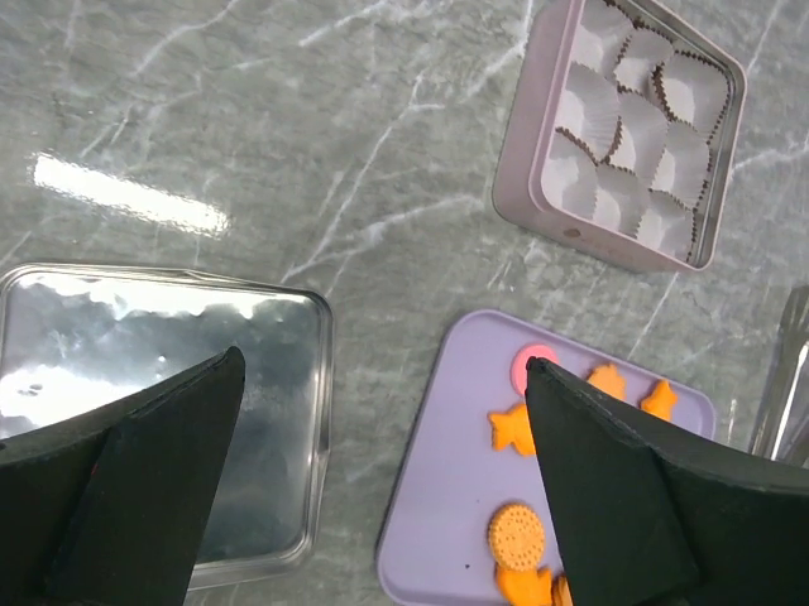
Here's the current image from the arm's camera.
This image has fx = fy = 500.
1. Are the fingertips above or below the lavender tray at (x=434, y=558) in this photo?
Above.
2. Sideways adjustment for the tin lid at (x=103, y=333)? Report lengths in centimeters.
Left by 16.6 cm.
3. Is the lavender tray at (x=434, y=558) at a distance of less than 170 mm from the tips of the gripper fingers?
No.
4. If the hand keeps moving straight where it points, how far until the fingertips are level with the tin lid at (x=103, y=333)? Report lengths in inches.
3.2 in.
